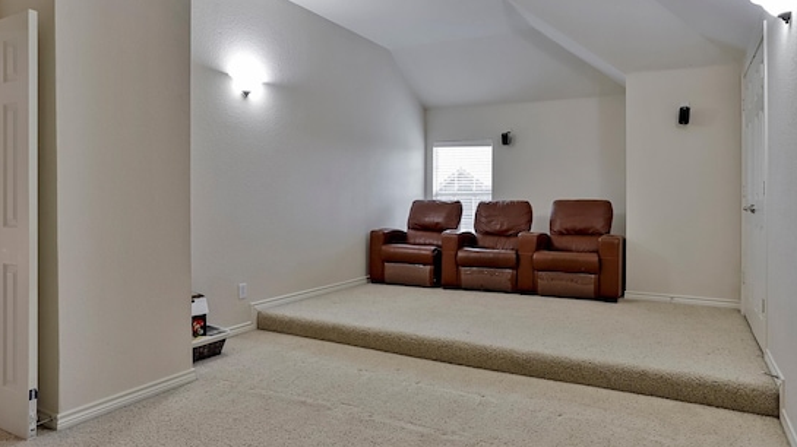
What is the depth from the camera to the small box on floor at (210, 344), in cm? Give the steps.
Edge pixels: (207, 325), (207, 358)
True span across the line of sight ≈ 21.8 cm
Span in pixels = 358 − 325 = 33 px
Focal length ≈ 510 px
Depth = focal length × true span / span in pixels = 510 × 21.8 / 33 = 336.9 cm
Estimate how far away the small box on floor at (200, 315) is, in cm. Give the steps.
Edge pixels: (200, 293), (199, 336)
True span across the line of sight ≈ 28.7 cm
Span in pixels = √((200 − 199)² + (336 − 293)²) = 43 px
Depth = focal length × true span / span in pixels = 510 × 28.7 / 43 = 340.4 cm
